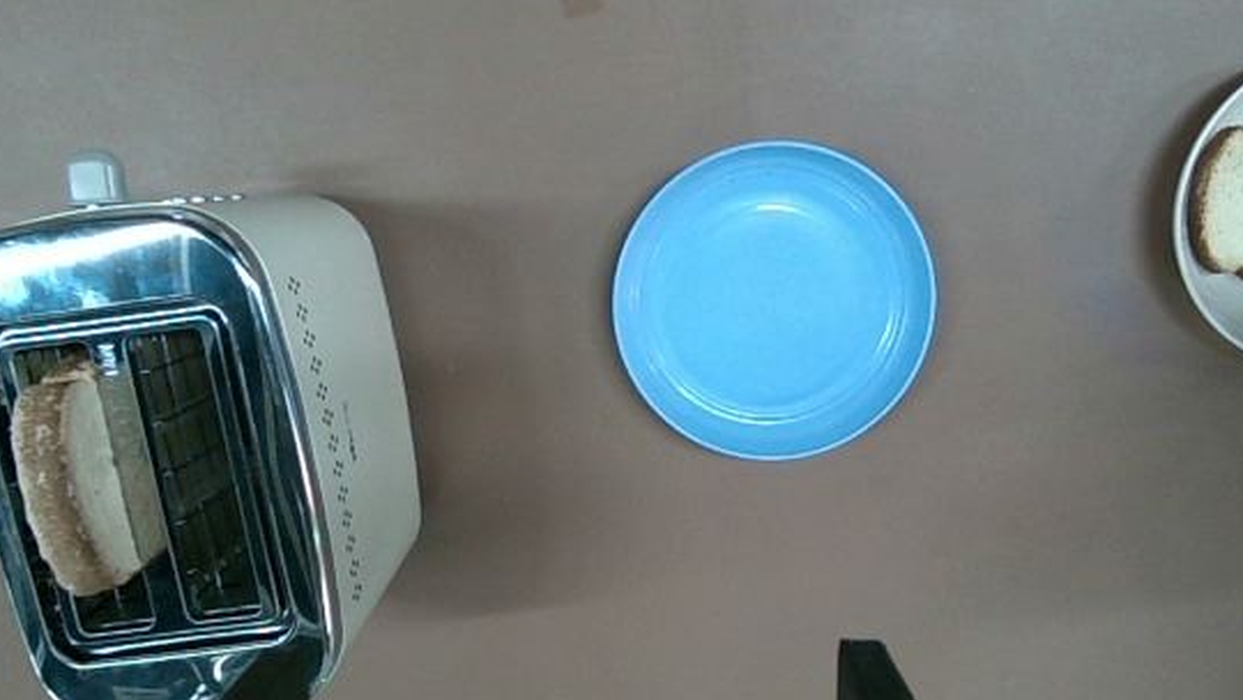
Straight-line distance, the toaster at (180, 454) to the blue plate at (774, 298): thirty-five centimetres.
To fit around the blue plate, the fingers should spread twenty centimetres.
Measured from the camera, the closer of the blue plate and the toaster is the toaster.
